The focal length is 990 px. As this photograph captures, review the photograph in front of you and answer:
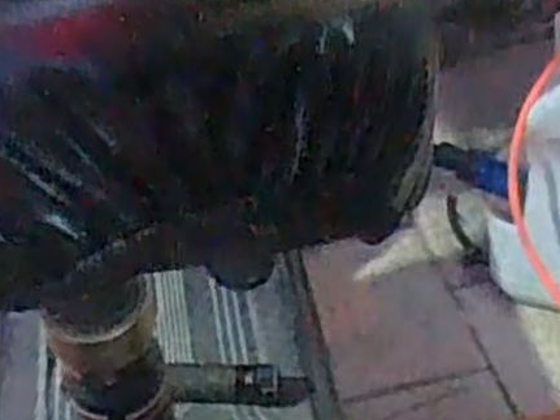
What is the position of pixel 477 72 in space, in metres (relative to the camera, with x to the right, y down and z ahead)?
(0.288, -0.201, 1.451)

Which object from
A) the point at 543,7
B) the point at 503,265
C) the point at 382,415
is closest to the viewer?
the point at 382,415

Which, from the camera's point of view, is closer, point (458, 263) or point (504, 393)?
point (504, 393)

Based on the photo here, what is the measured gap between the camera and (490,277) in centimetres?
113.7

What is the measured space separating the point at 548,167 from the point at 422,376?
24.9cm

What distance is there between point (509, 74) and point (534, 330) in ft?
1.670

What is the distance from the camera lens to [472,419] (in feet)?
3.310

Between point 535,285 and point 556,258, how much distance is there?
0.046m

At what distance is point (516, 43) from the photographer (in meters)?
1.451

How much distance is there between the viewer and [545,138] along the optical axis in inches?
37.54

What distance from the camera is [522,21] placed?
1.454 m

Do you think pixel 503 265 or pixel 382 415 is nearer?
pixel 382 415

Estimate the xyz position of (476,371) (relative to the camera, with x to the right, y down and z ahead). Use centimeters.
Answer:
(20.5, 16.8, 104.5)

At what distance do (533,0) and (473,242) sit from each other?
0.461 m

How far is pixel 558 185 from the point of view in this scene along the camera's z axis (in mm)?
988

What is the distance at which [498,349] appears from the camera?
1067mm

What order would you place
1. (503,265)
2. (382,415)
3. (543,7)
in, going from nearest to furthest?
1. (382,415)
2. (503,265)
3. (543,7)

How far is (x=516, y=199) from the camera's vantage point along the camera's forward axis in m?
1.019

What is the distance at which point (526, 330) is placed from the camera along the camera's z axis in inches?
42.69

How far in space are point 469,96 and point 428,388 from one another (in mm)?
568

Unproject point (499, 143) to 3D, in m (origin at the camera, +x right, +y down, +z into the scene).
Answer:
(0.291, -0.088, 1.322)

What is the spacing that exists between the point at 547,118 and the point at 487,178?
18.1 centimetres
